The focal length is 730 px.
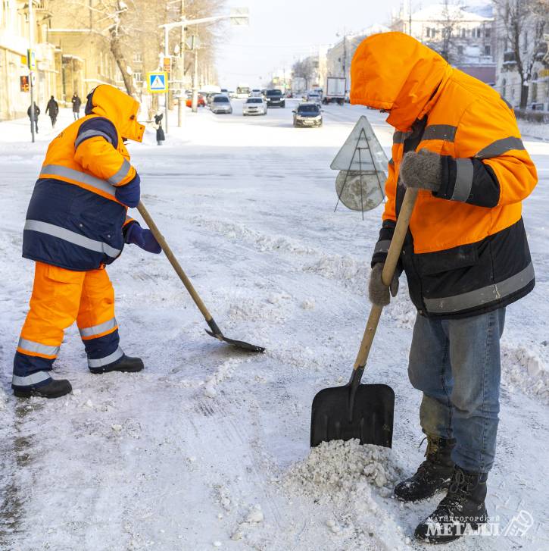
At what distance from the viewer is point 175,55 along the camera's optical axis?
127ft

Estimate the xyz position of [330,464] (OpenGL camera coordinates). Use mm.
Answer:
(232, -779, -3016)

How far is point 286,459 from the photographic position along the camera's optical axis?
3275 millimetres

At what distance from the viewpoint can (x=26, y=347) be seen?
12.9 ft

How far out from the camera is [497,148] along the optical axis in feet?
7.72

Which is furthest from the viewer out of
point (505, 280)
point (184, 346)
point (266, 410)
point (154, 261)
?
point (154, 261)

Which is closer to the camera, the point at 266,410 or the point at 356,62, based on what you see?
the point at 356,62

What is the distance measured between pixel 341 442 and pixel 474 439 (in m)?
0.65

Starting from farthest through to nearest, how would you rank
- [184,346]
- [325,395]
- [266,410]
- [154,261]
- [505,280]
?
[154,261]
[184,346]
[266,410]
[325,395]
[505,280]

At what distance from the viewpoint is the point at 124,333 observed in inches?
198

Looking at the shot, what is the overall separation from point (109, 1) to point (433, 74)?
3771cm

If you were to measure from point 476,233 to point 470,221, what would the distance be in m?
0.04

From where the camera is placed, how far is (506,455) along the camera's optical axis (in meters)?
3.28

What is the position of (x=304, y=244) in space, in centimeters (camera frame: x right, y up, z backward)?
(31, 33, -766)

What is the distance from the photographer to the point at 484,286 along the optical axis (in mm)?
2510

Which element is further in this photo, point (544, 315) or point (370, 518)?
point (544, 315)

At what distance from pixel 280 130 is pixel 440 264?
29.5 metres

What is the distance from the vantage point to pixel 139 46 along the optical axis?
40188 millimetres

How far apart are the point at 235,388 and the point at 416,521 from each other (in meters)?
1.53

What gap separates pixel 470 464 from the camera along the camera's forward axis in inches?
104

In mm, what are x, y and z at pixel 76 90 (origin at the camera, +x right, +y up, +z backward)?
(-14724, 13765, -54344)

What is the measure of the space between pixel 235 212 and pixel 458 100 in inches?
290

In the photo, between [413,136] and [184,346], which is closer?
[413,136]
